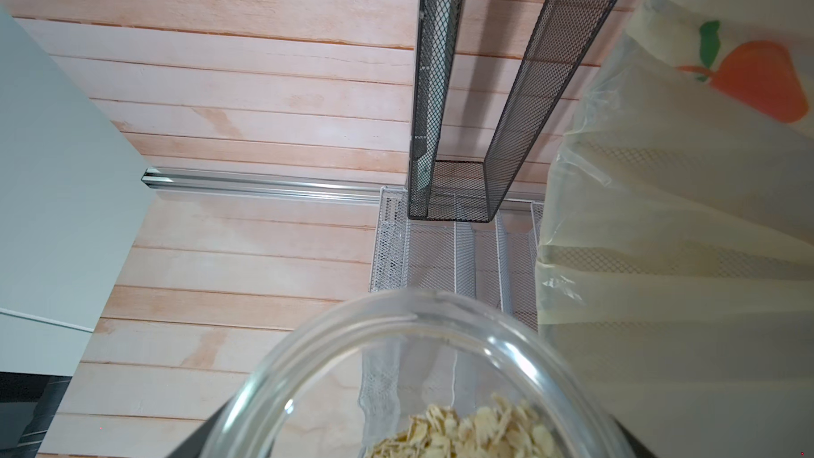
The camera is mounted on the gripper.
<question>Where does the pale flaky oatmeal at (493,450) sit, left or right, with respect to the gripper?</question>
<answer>right</answer>
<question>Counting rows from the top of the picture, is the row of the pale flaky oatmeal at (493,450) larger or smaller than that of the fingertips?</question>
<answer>larger</answer>
